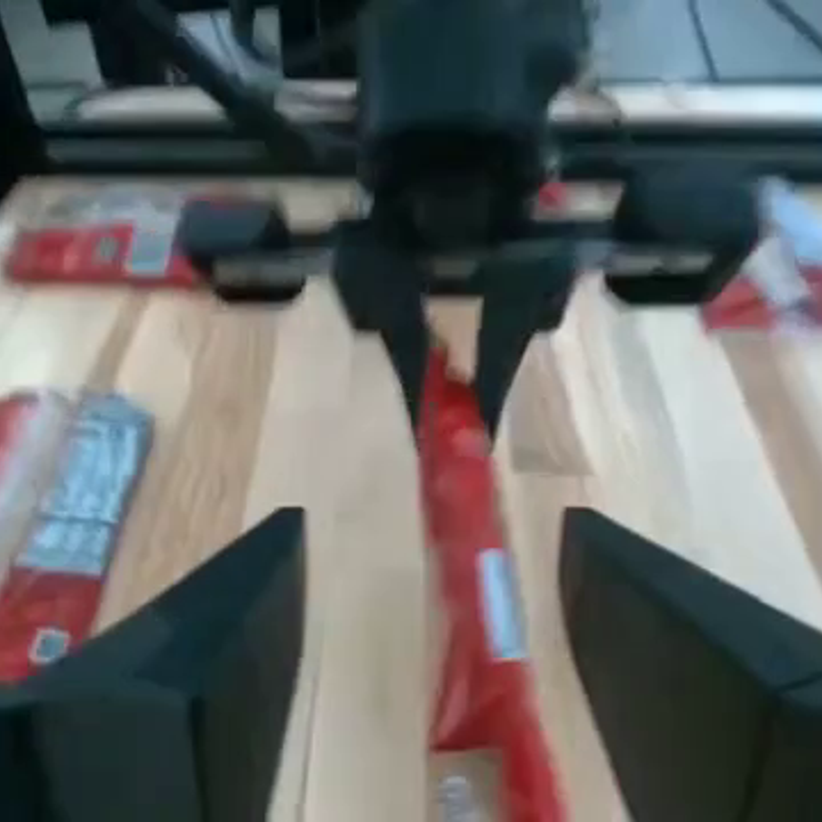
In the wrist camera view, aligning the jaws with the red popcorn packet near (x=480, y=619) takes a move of 1.4 cm right and 4.1 cm down.
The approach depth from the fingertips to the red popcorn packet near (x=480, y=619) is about 3.9 cm.
